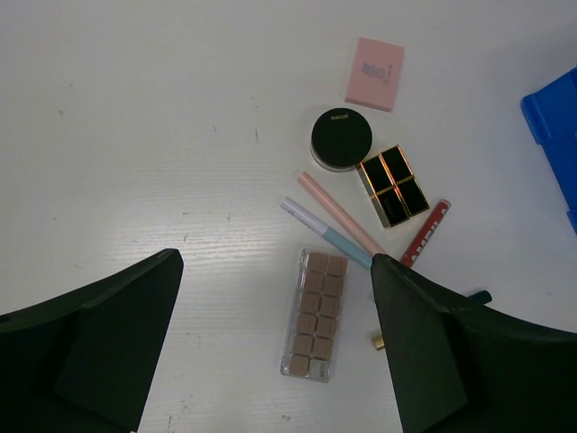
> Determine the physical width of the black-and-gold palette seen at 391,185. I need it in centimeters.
4.9cm
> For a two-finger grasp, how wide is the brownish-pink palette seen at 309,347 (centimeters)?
4.7cm
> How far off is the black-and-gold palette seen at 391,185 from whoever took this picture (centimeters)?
36.3cm
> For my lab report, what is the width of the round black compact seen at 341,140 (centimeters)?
6.2cm
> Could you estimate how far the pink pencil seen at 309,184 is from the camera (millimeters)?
377mm
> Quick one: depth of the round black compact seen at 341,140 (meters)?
0.360m
